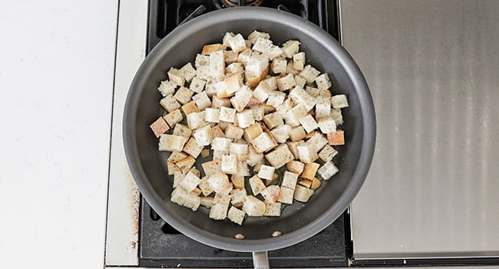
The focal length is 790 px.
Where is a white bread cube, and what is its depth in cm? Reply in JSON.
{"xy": [279, 156], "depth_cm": 98.4}
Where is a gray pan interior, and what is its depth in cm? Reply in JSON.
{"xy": [293, 214], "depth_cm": 99.6}
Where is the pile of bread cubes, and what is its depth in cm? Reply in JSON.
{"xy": [249, 127], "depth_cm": 98.4}
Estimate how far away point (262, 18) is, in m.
0.997
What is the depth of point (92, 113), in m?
1.052
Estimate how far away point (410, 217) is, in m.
1.011
